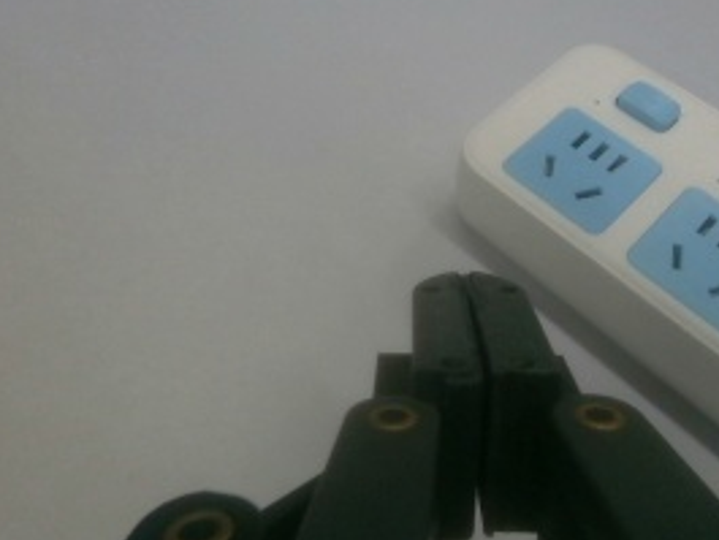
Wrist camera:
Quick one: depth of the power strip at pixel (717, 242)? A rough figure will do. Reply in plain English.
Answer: 0.15 meters or so.
